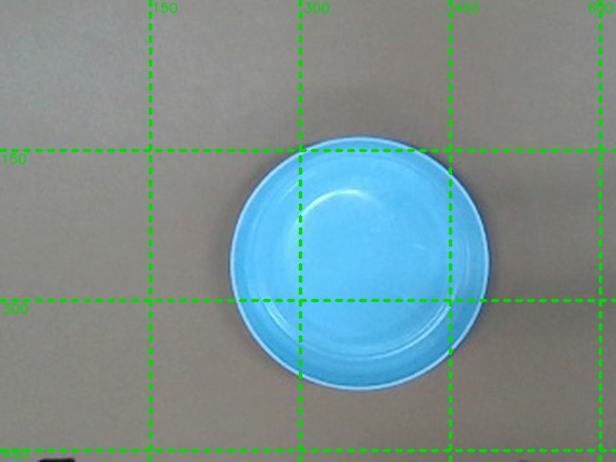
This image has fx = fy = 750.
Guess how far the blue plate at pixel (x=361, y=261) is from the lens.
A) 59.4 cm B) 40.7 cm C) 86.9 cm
A) 59.4 cm
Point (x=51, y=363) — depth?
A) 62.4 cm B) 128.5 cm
A) 62.4 cm
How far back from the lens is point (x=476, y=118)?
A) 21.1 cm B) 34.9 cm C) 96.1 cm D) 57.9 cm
D) 57.9 cm
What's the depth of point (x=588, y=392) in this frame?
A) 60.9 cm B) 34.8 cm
A) 60.9 cm
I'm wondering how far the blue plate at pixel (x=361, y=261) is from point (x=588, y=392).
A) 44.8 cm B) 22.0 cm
B) 22.0 cm
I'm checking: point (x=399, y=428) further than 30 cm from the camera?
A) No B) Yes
B) Yes
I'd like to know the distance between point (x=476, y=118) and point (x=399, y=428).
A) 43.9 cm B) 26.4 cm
B) 26.4 cm
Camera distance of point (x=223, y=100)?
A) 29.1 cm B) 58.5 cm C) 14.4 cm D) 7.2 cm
B) 58.5 cm
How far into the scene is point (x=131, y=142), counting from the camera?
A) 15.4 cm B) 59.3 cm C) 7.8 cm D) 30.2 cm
B) 59.3 cm
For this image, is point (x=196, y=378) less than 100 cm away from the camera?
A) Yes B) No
A) Yes
